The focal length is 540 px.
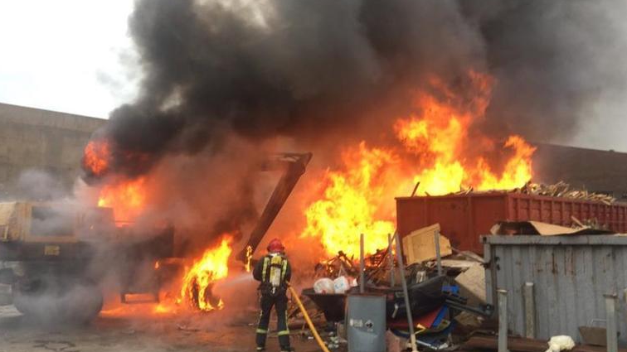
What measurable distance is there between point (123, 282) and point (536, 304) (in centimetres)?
718

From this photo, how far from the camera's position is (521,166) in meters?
17.1

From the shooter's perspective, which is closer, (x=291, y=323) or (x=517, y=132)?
(x=291, y=323)

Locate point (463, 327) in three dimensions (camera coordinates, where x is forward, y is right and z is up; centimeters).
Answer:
(757, 210, -213)

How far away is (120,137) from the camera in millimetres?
11789

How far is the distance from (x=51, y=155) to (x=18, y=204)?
621 inches

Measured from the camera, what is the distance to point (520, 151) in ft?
55.3

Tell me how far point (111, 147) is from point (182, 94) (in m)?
1.99

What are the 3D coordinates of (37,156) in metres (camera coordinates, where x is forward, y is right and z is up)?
(23.07, -12.08, 0.87)

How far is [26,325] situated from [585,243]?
894cm

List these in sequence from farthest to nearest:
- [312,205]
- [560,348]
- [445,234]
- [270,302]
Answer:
[312,205]
[445,234]
[270,302]
[560,348]

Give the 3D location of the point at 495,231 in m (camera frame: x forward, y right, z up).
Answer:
(7.35, 2.47, -0.76)

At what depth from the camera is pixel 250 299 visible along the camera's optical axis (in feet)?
36.5

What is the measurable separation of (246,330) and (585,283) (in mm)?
5282

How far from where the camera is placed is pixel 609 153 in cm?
2478

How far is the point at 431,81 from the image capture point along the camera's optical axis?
1408cm

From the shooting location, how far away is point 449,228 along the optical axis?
10849 millimetres

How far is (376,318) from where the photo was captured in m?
6.87

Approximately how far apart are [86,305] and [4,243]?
177 cm

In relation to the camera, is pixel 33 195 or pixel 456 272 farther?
pixel 33 195

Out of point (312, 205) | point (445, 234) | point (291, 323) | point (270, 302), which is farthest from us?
point (312, 205)

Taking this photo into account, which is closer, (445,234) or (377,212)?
(445,234)

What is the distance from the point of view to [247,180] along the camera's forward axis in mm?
12795
